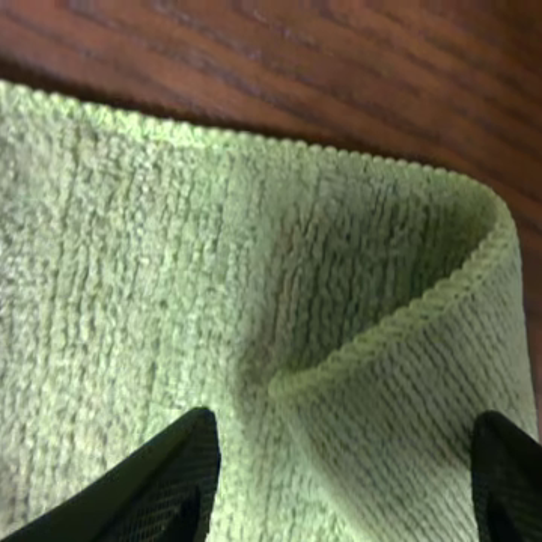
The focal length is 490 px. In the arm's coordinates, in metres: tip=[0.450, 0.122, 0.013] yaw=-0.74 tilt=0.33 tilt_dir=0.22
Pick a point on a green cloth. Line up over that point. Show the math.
Green cloth: at (133, 265)
Where the gripper would land: (337, 438)
Offset right in the image ≈ -0.041 m
Offset up in the image ≈ 0.033 m
Image right, in the arm's axes = (cos(yaw), sin(yaw)) = (cos(-0.74), sin(-0.74)) = (0.738, -0.674)
Image up, in the arm's axes = (-sin(yaw), cos(yaw)) = (0.674, 0.738)
Move = offset right × image right + offset up × image up = -0.041 × (0.738, -0.674) + 0.033 × (0.674, 0.738) = (-0.008, 0.052) m
Goal = tip + move = (0.450, 0.122) + (-0.008, 0.052) = (0.442, 0.174) m
Length of the move = √((-0.008)² + 0.052²) = 0.053 m
Lined up before moving (within 0.02 m)? 0.053 ≥ 0.02, so no
